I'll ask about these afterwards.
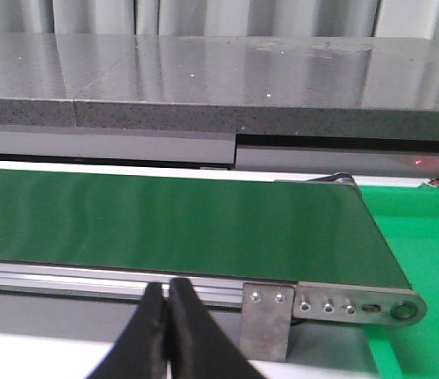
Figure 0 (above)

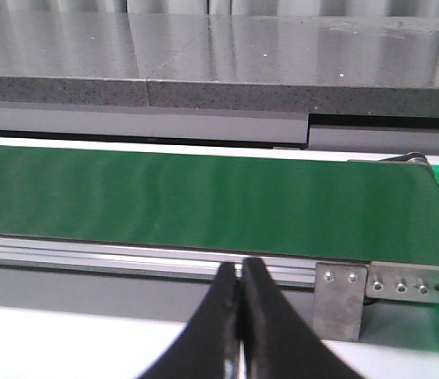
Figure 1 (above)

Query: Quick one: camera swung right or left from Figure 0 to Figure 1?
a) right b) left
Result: b) left
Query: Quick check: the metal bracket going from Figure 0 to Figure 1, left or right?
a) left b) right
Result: b) right
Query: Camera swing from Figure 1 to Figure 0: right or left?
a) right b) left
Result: a) right
